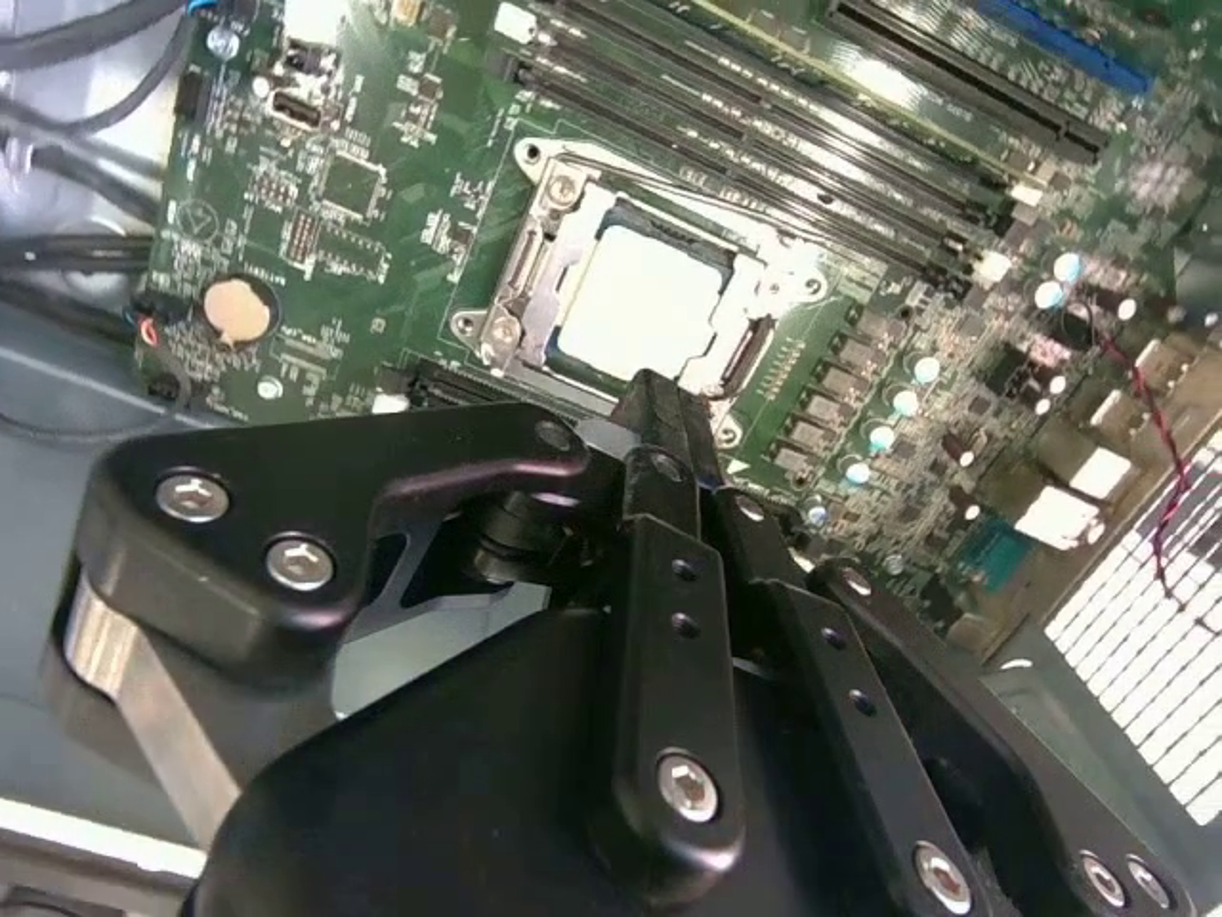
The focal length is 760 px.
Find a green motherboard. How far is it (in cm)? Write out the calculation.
Location: (846, 214)
Edge pixels: (149, 298), (1175, 298)
Size in pixels = 1175 - 149 = 1026 px
True size ≈ 32.1 cm
Depth = focal length · true size / size in pixels = 760 · 32.1 / 1026 = 23.8 cm
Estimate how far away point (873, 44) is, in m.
0.204
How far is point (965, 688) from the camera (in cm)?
10.3
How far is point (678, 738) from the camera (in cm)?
6.7
